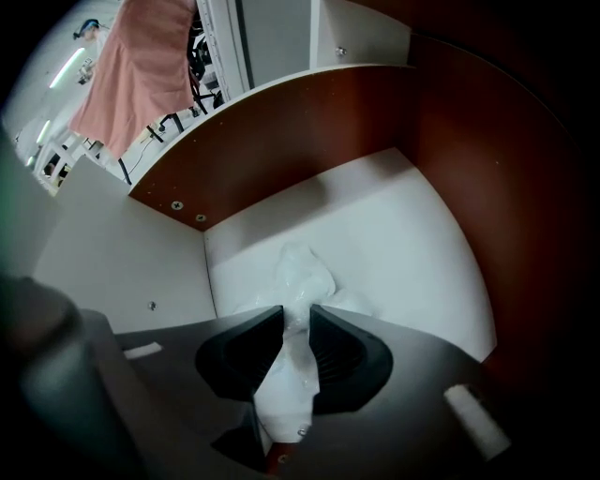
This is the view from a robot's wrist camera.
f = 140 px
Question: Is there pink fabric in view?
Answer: Yes, pink fabric hangs at the upper left.

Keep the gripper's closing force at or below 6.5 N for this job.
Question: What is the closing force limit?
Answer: The closing force limit is 6.5 N.

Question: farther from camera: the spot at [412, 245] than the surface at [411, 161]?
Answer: nope

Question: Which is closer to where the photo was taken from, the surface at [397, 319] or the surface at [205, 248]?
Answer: The nearer one is the surface at [397, 319].

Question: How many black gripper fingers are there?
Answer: Two fingers.

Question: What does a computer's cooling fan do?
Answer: It moves air to carry heat away from the computer's parts.

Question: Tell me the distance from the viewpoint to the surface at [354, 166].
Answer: The camera is 14.2 cm from the surface at [354, 166].

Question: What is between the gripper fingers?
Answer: It is a crumpled, whitish, translucent item that looks like a thin plastic bag.

